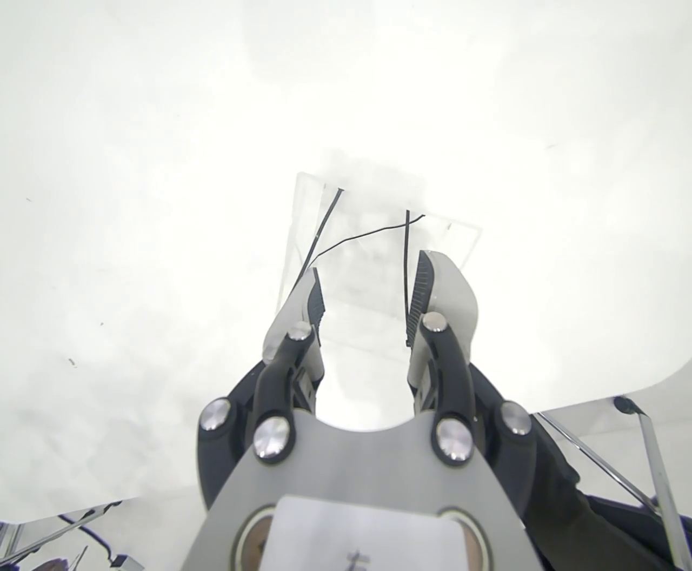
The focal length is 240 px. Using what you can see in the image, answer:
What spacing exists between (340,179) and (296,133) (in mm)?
37

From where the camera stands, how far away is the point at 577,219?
144 mm

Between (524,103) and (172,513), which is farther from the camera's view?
(172,513)

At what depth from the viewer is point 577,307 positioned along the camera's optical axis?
165mm

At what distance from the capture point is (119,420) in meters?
0.28

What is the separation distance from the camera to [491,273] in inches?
6.41

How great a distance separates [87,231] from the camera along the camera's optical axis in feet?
0.60

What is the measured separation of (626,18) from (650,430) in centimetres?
133.5

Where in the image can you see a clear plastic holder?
(367, 194)

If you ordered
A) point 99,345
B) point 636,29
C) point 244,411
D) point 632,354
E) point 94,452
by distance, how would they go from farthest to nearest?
point 94,452, point 99,345, point 632,354, point 636,29, point 244,411

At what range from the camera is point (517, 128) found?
13.0 cm

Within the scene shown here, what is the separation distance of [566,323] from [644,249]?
0.203 feet

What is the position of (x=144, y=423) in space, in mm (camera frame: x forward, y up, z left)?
(273, -178, 253)

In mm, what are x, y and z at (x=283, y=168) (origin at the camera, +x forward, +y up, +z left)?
(152, 62, 53)

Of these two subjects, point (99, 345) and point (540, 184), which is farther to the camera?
point (99, 345)

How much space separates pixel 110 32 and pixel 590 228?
29.9cm

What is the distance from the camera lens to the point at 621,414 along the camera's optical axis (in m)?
1.02

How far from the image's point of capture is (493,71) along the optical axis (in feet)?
0.40
